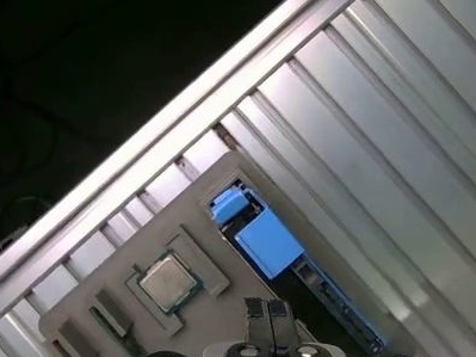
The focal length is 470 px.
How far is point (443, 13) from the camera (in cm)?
38.4
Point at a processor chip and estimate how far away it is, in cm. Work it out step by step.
Position in the image: (168, 283)
Edge pixels: (151, 266), (184, 299)
Apparent size = √((184 - 151)² + (299 - 266)²) = 47 px
Real size ≈ 3.5 cm
Distance from the camera = focal length × real size / apparent size = 470 × 3.5 / 47 = 35.0 cm
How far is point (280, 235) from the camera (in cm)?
21.6
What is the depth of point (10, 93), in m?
1.208
